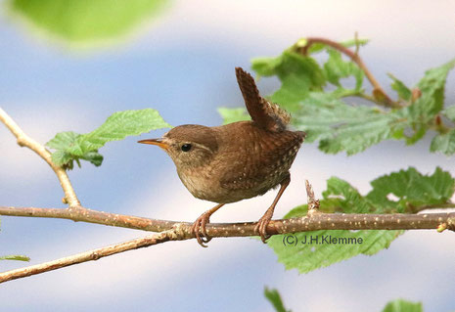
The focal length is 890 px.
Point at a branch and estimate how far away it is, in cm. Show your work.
Position in the image: (359, 63)
Edge pixels: (309, 37), (400, 106)
Span in the image = √((400 - 309)² + (106 - 37)²) = 114 px
Actual span ≈ 6.1 cm
Depth = focal length · actual span / span in the image = 890 · 6.1 / 114 = 47.6 cm
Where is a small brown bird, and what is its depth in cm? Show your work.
Position in the image: (235, 157)
Edge pixels: (188, 189), (290, 116)
Span in the image = √((290 - 188)² + (189 - 116)²) = 125 px
Actual span ≈ 5.1 cm
Depth = focal length · actual span / span in the image = 890 · 5.1 / 125 = 36.3 cm
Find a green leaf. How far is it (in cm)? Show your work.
Position in the image: (355, 202)
Edge pixels: (279, 257), (449, 175)
Span in the image = √((449 - 279)² + (257 - 175)²) = 189 px
Actual span ≈ 8.9 cm
Depth = focal length · actual span / span in the image = 890 · 8.9 / 189 = 41.9 cm
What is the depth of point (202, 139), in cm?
36.0
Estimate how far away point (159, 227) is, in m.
0.356
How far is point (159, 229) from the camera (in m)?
0.356
